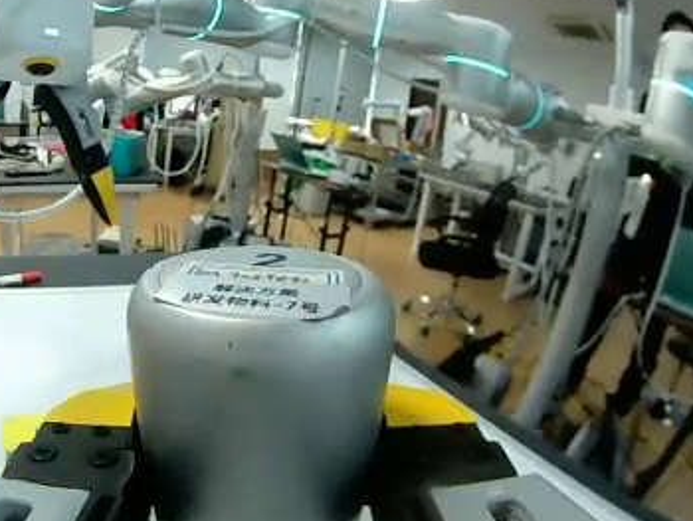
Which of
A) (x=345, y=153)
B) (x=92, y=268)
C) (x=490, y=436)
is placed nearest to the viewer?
(x=490, y=436)

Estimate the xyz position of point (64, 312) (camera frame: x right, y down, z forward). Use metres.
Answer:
(-0.395, 0.086, 0.499)

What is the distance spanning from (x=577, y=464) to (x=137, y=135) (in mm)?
1759

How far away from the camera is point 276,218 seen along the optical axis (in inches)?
138.59

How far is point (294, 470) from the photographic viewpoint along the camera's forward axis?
6.8 centimetres

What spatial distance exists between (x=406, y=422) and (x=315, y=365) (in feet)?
0.116

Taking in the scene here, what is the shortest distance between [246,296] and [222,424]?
2.2cm

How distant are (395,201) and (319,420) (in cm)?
478.9

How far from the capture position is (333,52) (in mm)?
4894

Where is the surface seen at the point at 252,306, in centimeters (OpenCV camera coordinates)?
(-1.5, 0.7, 6.6)

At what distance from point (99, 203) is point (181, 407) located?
0.976ft

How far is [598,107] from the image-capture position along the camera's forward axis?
87.5cm

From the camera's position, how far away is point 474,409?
0.507 m

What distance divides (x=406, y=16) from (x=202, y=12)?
1.241 ft

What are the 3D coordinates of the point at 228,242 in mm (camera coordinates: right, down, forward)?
(-687, -99, 2389)

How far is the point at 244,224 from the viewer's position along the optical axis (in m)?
2.484

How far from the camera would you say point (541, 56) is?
4.408 m

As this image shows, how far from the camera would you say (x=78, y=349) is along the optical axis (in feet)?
1.437

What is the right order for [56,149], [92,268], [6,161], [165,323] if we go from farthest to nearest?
[56,149]
[6,161]
[92,268]
[165,323]

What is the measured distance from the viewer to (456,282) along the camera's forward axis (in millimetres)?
2501

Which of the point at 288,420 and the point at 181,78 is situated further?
the point at 181,78

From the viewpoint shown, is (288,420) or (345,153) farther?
(345,153)

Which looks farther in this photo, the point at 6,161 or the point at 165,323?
the point at 6,161
